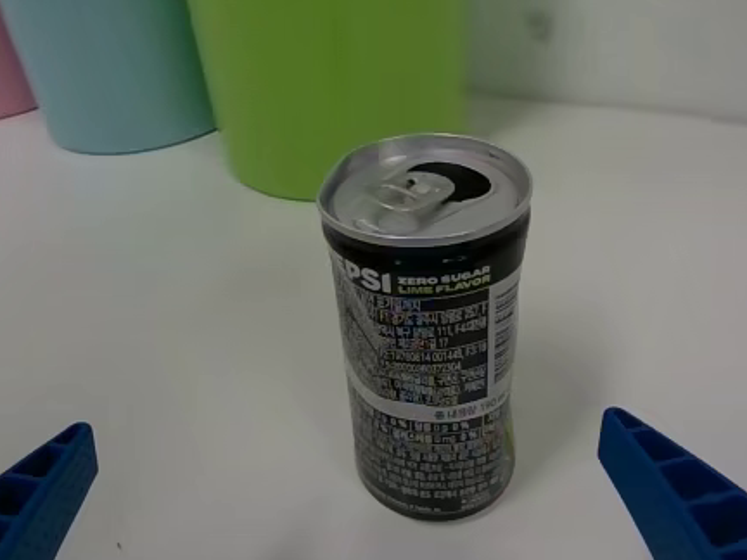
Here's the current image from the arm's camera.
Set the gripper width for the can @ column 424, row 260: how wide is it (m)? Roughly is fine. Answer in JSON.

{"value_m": 0.04}

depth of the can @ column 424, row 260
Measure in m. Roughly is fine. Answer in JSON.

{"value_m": 0.15}

